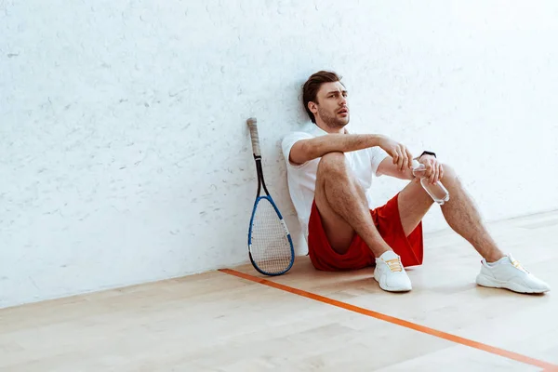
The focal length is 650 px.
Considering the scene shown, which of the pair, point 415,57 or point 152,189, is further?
point 415,57

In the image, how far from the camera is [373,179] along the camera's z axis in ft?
11.3

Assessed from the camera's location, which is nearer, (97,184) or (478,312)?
(478,312)

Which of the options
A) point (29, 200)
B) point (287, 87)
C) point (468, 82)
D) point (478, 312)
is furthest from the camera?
point (468, 82)

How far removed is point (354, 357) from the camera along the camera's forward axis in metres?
1.71

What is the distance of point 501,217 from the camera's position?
3.97m

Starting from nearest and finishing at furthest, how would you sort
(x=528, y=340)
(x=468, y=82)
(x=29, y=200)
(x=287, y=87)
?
(x=528, y=340)
(x=29, y=200)
(x=287, y=87)
(x=468, y=82)

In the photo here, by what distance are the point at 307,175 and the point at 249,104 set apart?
0.44 metres

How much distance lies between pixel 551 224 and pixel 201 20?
2209 millimetres

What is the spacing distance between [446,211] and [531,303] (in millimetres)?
512

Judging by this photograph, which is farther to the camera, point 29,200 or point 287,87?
point 287,87

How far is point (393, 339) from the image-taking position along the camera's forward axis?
1.83 metres

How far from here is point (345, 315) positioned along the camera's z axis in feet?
6.93

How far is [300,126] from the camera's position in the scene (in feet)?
10.7

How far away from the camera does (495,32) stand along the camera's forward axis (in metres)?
3.92

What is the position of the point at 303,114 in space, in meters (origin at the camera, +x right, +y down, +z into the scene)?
(0.12, -0.36, 3.26)

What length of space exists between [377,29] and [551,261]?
1.51 meters

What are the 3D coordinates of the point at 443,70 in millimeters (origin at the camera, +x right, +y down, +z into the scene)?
(936, -660, 3713)

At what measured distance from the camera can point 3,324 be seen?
2305 millimetres

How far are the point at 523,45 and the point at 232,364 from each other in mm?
3145

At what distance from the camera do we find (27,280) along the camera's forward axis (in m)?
2.59

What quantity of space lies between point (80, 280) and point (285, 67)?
1386 millimetres

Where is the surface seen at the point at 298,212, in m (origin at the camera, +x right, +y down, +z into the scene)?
(0.09, 0.13, 3.08)
